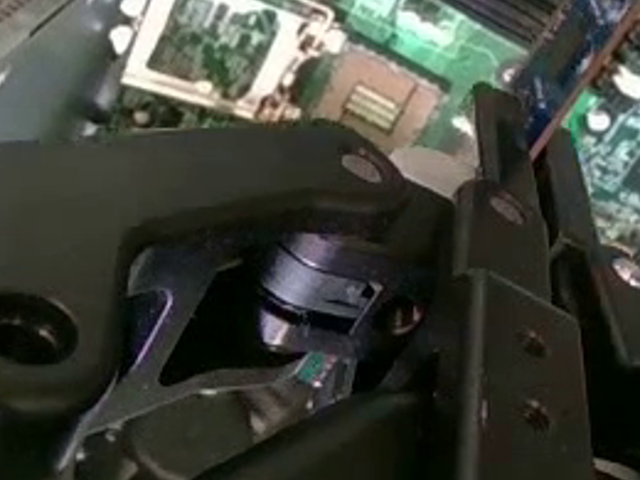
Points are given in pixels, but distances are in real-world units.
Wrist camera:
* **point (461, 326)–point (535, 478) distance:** 2 cm
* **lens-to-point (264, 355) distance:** 11 cm
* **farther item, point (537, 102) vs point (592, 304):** Point (537, 102)
